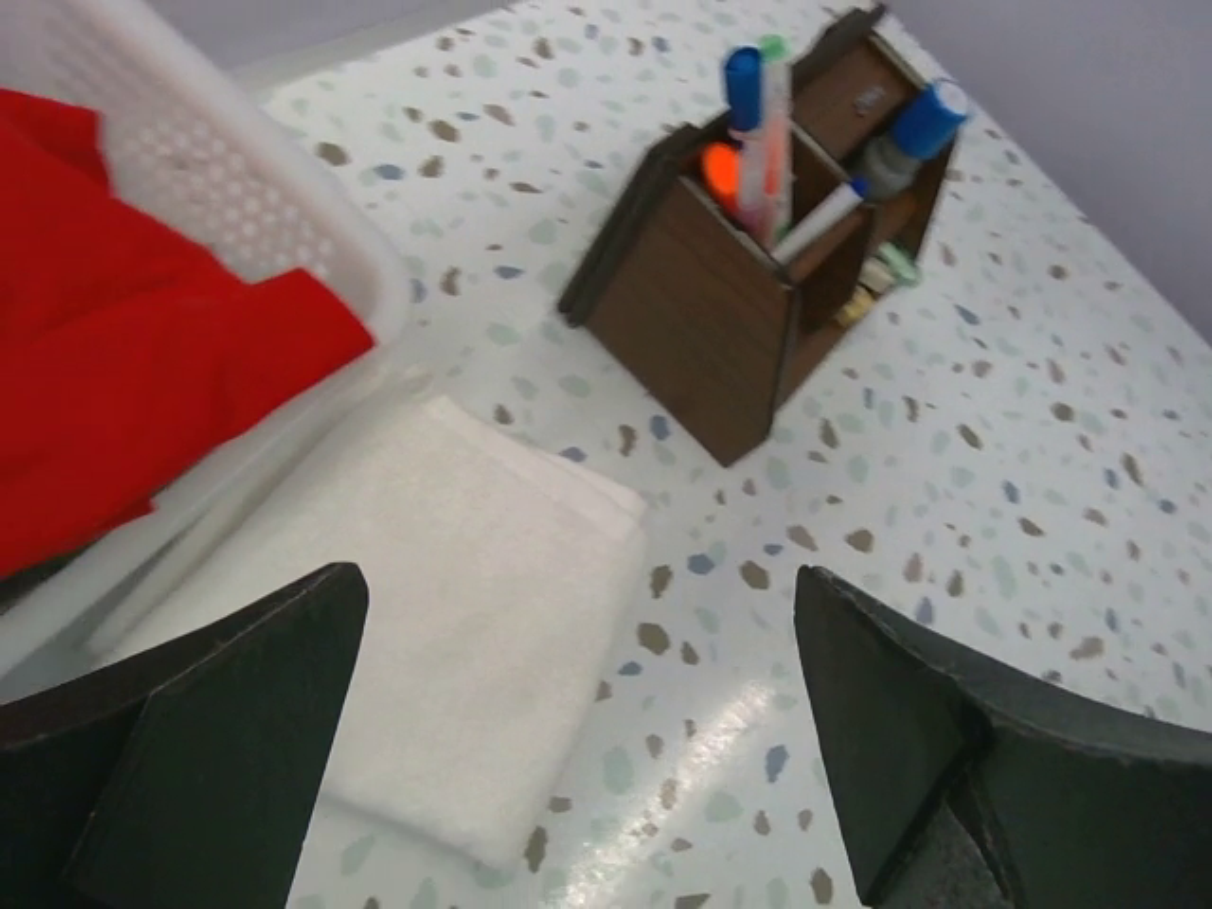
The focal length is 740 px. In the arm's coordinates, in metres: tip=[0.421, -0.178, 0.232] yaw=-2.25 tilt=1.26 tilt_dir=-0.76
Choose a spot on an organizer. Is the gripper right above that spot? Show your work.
Organizer: pixel (722, 330)
Going straight down, the gripper lands at: (482, 686)
Gap right in the picture ≈ 0.097 m
Gap up in the picture ≈ 0.162 m
Picture right, in the arm's axes = (cos(yaw), sin(yaw)) = (cos(-2.25), sin(-2.25)) = (-0.628, -0.778)
Picture up, in the arm's axes = (-sin(yaw), cos(yaw)) = (0.778, -0.628)
Move = gap right * picture right + gap up * picture up = 0.097 * (-0.628, -0.778) + 0.162 * (0.778, -0.628) = (0.065, -0.177) m
Target = tip + move = (0.421, -0.178) + (0.065, -0.177) = (0.486, -0.355) m
Length of the move = sqrt(0.065^2 + (-0.177)^2) = 0.189 m
Lined up (within 0.02 m)? 0.189 >= 0.02, so no
